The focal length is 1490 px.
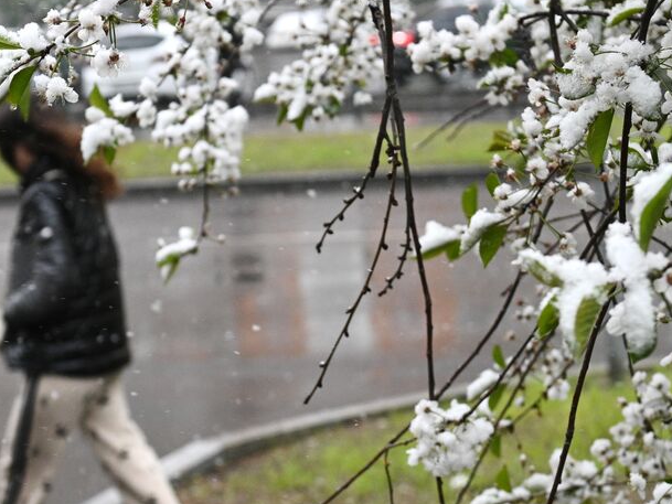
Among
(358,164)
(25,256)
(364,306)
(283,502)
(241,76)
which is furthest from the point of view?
(358,164)

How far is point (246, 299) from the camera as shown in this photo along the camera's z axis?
10.7m

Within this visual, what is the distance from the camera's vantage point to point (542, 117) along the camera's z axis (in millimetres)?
2075

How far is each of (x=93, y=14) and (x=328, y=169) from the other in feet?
44.7

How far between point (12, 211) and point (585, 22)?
45.3 ft

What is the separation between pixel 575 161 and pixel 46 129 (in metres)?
3.24

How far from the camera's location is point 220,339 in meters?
9.62

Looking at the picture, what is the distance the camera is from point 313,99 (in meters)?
3.01

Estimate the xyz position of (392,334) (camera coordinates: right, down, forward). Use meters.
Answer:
(0.36, 0.53, 9.43)

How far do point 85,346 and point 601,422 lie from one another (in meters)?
1.82

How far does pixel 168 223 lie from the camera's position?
538 inches

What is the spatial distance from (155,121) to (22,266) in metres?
2.30

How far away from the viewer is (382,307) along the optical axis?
10.3m

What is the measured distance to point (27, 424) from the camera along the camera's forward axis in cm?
500

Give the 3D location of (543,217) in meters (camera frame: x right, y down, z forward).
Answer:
(0.29, -0.05, 2.08)

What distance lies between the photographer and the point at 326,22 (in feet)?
9.81

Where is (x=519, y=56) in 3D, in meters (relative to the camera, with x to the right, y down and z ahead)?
(0.33, -0.35, 2.67)

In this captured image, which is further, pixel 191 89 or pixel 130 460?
pixel 130 460

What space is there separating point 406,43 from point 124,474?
2.60 metres

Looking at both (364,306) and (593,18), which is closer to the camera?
(593,18)

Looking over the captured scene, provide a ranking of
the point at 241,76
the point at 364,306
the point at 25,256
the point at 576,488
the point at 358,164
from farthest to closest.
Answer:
the point at 358,164, the point at 364,306, the point at 25,256, the point at 241,76, the point at 576,488

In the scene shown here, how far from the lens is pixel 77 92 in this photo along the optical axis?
193cm

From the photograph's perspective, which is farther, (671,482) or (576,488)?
(576,488)
